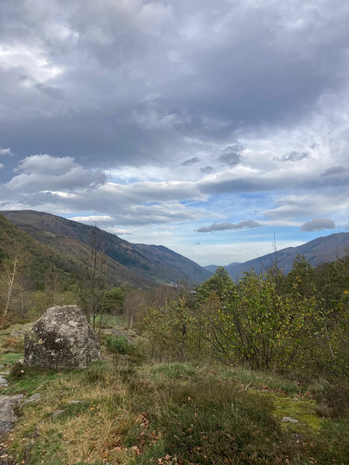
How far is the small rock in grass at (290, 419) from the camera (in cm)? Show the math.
Opposite edges: (281, 418), (298, 420)
Real span ≈ 33.3 cm
Span in pixels = sqrt((298 - 281)^2 + (420 - 418)^2) = 17 px
Focal length ≈ 230 px
Depth = focal length * real span / span in pixels = 230 * 33.3 / 17 = 450.5 cm
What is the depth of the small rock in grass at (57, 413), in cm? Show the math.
Opposite edges: (50, 415), (65, 410)
Real span ≈ 36.9 cm
Span in pixels = sqrt((65 - 50)^2 + (415 - 410)^2) = 16 px
Depth = focal length * real span / span in pixels = 230 * 36.9 / 16 = 530.4 cm
